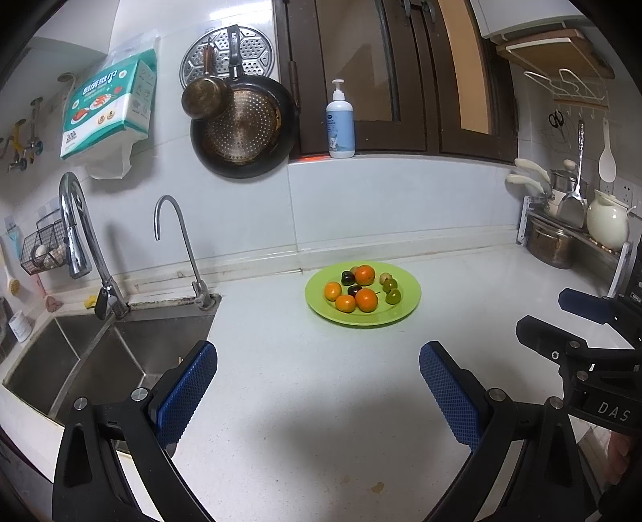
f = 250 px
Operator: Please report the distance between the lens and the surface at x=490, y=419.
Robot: 5.3 centimeters
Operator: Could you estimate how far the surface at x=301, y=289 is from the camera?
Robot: 51.0 centimeters
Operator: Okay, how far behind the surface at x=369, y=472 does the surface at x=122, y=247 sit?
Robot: 32.4 centimeters
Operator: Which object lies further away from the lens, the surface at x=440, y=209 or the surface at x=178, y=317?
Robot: the surface at x=440, y=209
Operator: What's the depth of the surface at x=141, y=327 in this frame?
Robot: 44.7 centimeters
